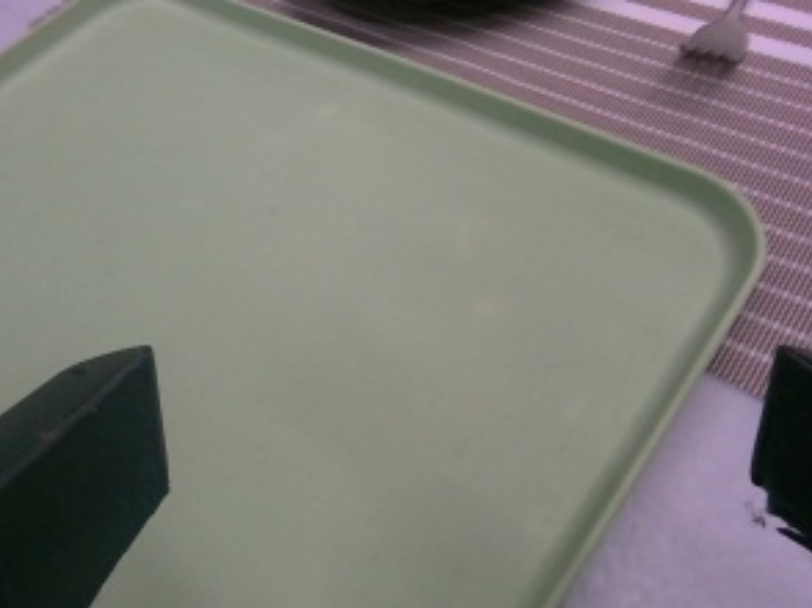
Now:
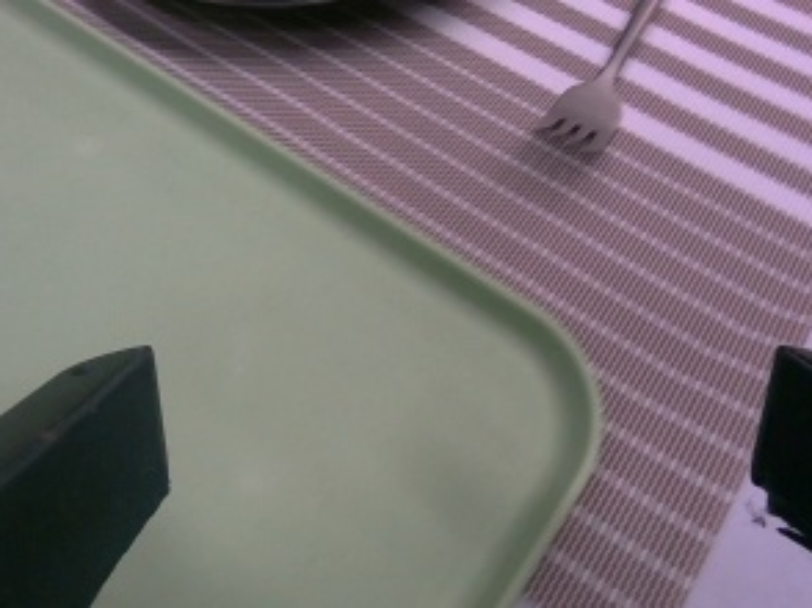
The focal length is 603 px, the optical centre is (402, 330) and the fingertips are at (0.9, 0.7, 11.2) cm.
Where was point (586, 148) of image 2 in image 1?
[719, 67]
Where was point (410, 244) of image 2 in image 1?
[580, 138]
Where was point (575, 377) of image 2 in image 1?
[740, 219]
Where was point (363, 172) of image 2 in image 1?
[536, 106]
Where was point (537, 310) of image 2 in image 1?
[699, 171]
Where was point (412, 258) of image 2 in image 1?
[589, 152]
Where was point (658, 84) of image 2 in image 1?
[779, 15]
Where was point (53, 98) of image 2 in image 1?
[294, 83]
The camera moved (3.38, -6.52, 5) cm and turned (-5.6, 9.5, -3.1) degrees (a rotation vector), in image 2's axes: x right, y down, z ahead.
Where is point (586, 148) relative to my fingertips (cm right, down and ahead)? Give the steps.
Match in image 1: (719, 67)
Lens distortion: small
With the camera's turn undone = (719, 67) rotated by (5.6, -9.5, 3.1) degrees = (626, 31)
Parallax in y = 31 - 148 = -117 px
Pixels from centre = 31 - 330 = -299 px
Depth = (focal length * move down - pixels from centre * move ahead) / parallax = (603 * (-6.52) - (-299) * 5) / (-117) = (-3931.56 - (-1495)) / (-117) = -2436.56 / (-117) = 20.8 cm
Right of the camera = (x - centre x) * depth / focal length = (586 - 402) * 20.8 / 603 = 6.3 cm
Down from the camera = (y - centre y) * depth / focal length = (148 - 330) * 20.8 / 603 = -6.3 cm
From the fingertips = (right, down, depth) - fingertips = (6.3, -6.3, 20.8) - (0.9, 0.7, 11.2) = (5.4, -7.0, 9.6) cm
Would the fingertips close on that exact spot? no
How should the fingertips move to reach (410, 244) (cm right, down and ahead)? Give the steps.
Match in image 1: (580, 138)
Lens distortion: small
With the camera's turn undone = (580, 138) rotated by (5.6, -9.5, 3.1) degrees = (491, 86)
Parallax in y = 86 - 244 = -158 px
Pixels from centre = 86 - 330 = -244 px
Depth = (focal length * move down - pixels from centre * move ahead) / parallax = (603 * (-6.52) - (-244) * 5) / (-158) = (-3931.56 - (-1220)) / (-158) = -2711.56 / (-158) = 17.2 cm
Right of the camera = (x - centre x) * depth / focal length = (410 - 402) * 17.2 / 603 = 0.2 cm
Down from the camera = (y - centre y) * depth / focal length = (244 - 330) * 17.2 / 603 = -2.5 cm
From the fingertips = (right, down, depth) - fingertips = (0.2, -2.5, 17.2) - (0.9, 0.7, 11.2) = (-0.7, -3.2, 6.0) cm
Would the fingertips close on that exact spot? no
